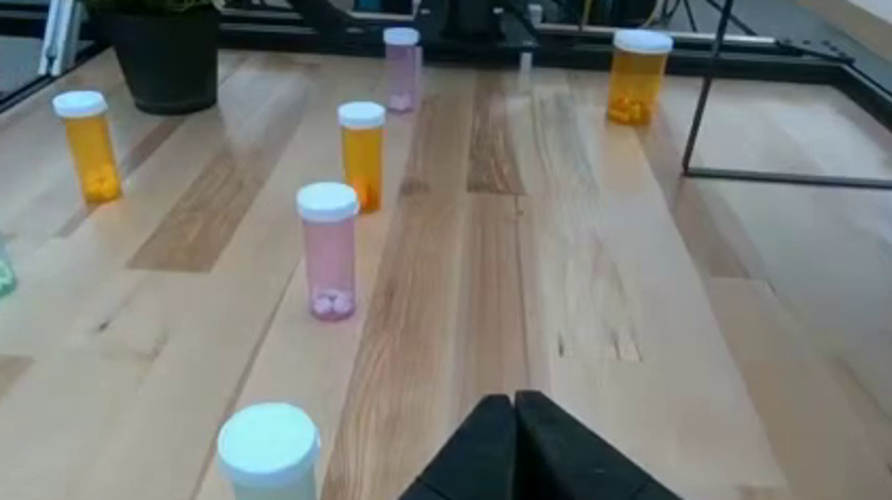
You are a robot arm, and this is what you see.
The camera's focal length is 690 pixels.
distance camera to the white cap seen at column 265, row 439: 19 cm
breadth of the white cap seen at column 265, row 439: 3 cm
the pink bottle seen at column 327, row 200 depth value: 30 cm
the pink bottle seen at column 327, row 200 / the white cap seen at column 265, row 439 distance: 14 cm
